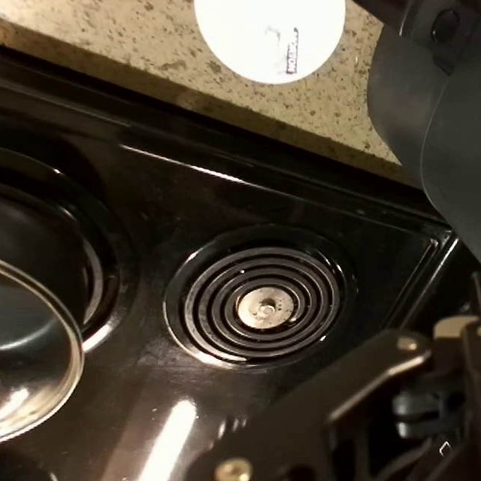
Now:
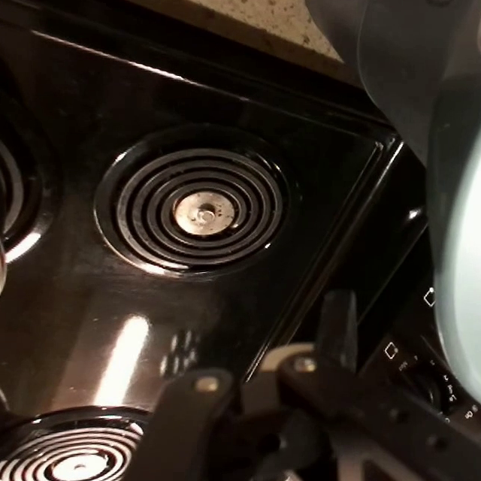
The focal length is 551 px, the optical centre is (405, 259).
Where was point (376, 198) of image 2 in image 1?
[430, 293]
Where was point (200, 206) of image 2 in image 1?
[262, 301]
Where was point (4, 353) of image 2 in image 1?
[65, 442]
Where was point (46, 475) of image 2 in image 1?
out of view
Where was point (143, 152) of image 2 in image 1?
[213, 251]
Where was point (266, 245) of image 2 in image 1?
[321, 338]
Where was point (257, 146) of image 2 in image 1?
[318, 244]
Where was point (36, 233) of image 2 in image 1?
[109, 326]
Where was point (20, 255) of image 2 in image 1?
[92, 347]
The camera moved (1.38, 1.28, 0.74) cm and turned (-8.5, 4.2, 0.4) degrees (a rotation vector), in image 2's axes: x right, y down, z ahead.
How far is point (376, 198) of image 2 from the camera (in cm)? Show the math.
In image 1: (430, 293)
Lens distortion: small
Without the rotation = (430, 293) rotated by (8.5, -4.2, -0.4) degrees = (389, 211)
Disparity in x = 389 - 376 = 13 px
Pixels from centre = 389 - 405 = -16 px
Depth = (focal length × move right - pixels from centre × move ahead) / disparity = (551 × 1.38 - (-16) × 0.74) / 13 = (760.38 - (-11.84)) / 13 = 772.22 / 13 = 59.4 cm
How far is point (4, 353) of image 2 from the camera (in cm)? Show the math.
In image 1: (65, 442)
Lens distortion: small
Without the rotation = (65, 442) rotated by (8.5, -4.2, -0.4) degrees = (22, 364)
Disparity in x = 22 - 4 = 18 px
Pixels from centre = 22 - 405 = -383 px
Depth = (focal length × move right - pixels from centre × move ahead) / disparity = (551 × 1.38 - (-383) × 0.74) / 18 = (760.38 - (-283.42)) / 18 = 1043.8 / 18 = 58.0 cm
